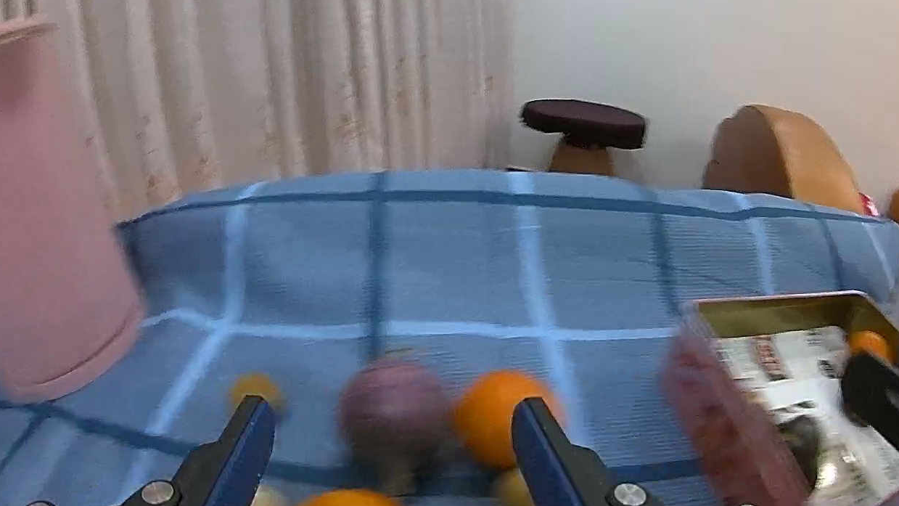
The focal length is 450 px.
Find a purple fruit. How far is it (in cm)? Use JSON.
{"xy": [395, 405], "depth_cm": 16.5}
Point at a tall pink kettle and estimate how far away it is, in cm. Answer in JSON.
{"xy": [32, 255], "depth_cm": 19.6}
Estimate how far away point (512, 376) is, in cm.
18.3
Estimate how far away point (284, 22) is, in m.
1.04
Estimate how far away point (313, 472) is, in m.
0.19
